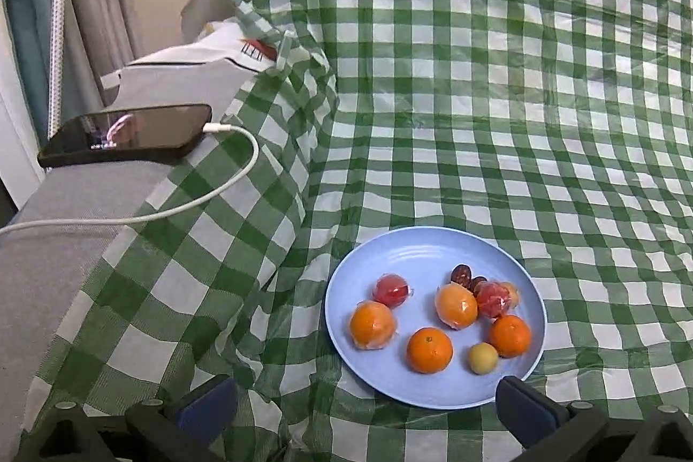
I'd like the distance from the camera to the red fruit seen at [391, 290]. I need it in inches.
13.9 in

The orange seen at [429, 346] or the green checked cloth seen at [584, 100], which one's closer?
the orange

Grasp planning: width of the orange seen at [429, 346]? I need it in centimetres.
3.8 cm

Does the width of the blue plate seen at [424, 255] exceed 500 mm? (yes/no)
no

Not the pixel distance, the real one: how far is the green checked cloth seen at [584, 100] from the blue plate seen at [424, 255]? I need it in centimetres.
44.5 cm

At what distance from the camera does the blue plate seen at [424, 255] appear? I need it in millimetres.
404 mm

